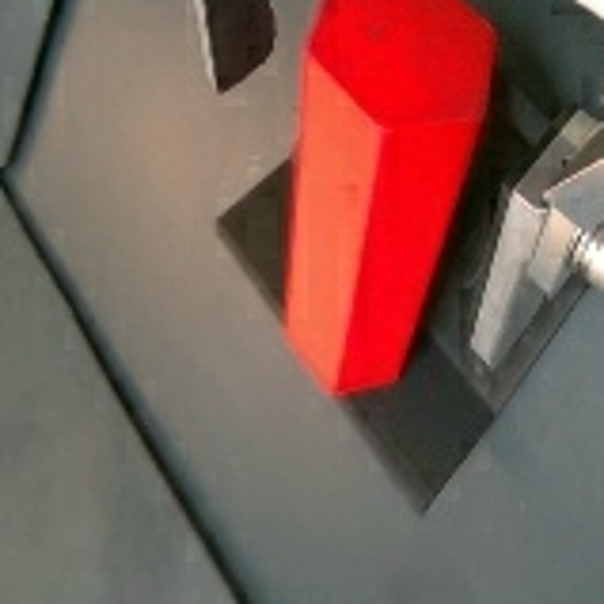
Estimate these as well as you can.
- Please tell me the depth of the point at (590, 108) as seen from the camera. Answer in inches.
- In camera coordinates, the point at (590, 108) has a depth of 7.8 inches.
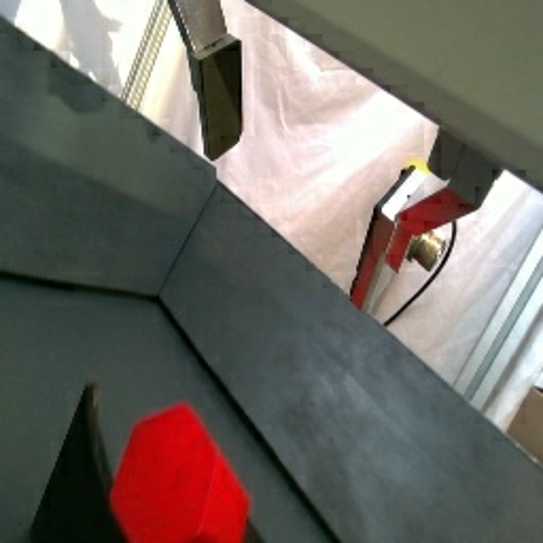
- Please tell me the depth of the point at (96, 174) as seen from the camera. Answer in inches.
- In camera coordinates, the point at (96, 174) has a depth of 16.2 inches.
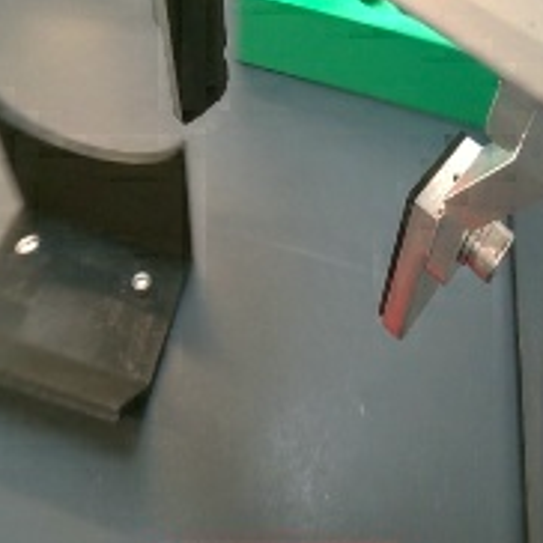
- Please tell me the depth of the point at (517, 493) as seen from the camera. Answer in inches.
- In camera coordinates, the point at (517, 493) has a depth of 9.7 inches.
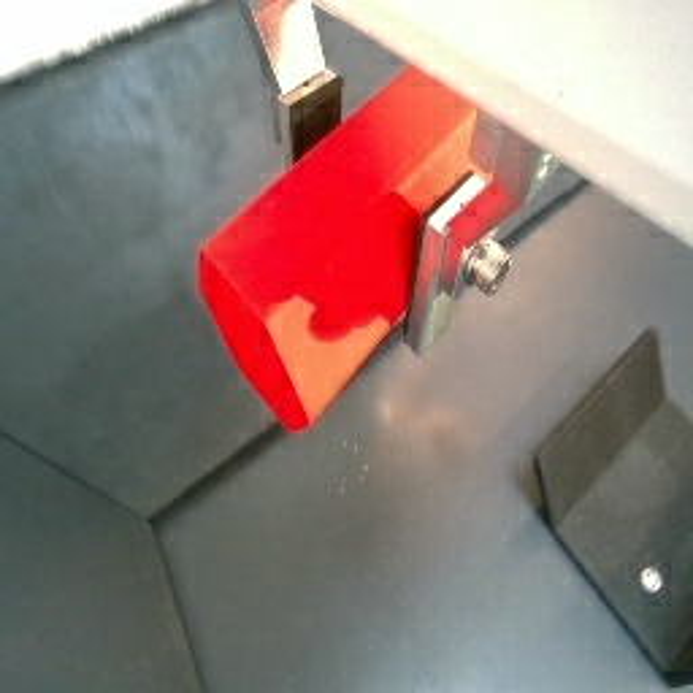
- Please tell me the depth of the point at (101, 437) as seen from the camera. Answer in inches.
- In camera coordinates, the point at (101, 437) has a depth of 9.9 inches.
